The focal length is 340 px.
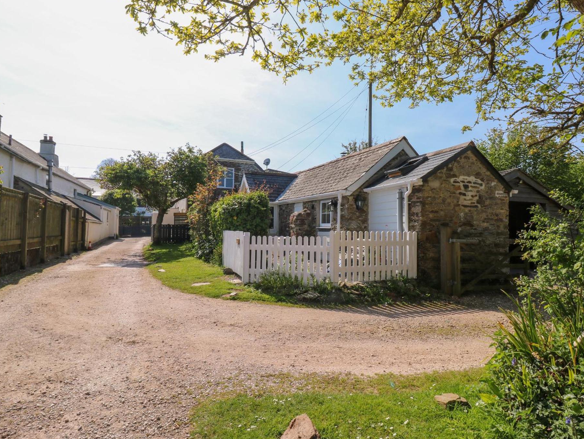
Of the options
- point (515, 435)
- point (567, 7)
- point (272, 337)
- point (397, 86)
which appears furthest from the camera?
point (397, 86)

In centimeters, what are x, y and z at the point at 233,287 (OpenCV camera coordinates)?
(-157, 185, 924)

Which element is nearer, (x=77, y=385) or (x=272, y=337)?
(x=77, y=385)

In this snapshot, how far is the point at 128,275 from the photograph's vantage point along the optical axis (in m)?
12.0

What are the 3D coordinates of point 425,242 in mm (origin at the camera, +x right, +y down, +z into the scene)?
(3952, 674, 10199)

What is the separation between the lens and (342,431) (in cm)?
294

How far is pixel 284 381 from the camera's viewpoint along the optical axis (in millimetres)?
3997

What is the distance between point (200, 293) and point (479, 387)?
23.0 feet

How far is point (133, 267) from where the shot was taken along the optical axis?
46.7 ft

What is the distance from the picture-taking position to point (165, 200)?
2382 cm

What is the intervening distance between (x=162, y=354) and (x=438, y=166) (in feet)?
29.3

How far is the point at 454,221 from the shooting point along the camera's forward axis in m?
10.6

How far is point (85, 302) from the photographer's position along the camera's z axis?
309 inches

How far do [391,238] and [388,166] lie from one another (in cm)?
499

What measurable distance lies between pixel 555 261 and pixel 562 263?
0.18ft

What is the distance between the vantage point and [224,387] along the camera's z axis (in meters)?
3.79

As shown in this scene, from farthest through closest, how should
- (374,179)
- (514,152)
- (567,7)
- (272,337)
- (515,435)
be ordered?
(514,152) > (374,179) > (567,7) > (272,337) > (515,435)

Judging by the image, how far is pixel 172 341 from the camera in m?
5.36

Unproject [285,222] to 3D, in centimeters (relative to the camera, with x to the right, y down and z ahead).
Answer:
(-34, 20, 1906)

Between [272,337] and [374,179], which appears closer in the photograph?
[272,337]

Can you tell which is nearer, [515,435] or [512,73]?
[515,435]

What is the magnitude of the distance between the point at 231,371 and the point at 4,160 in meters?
20.7

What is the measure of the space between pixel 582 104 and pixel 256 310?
22.6ft
